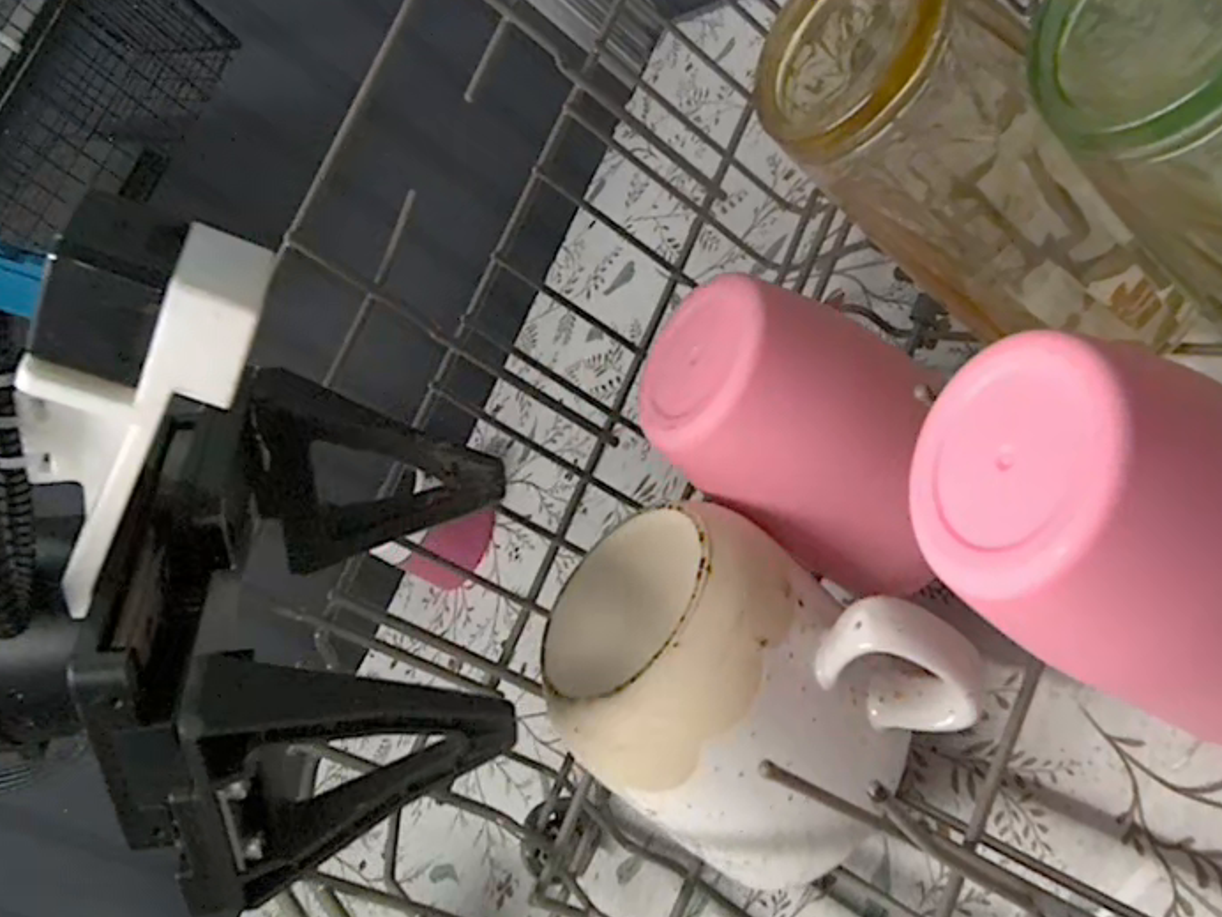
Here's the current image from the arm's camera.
From the camera's viewpoint, the farther of the pink tumbler seen at column 1178, row 550 and the mug seen at column 719, row 675 is the mug.
The mug seen at column 719, row 675 is approximately 11.5 cm in width.
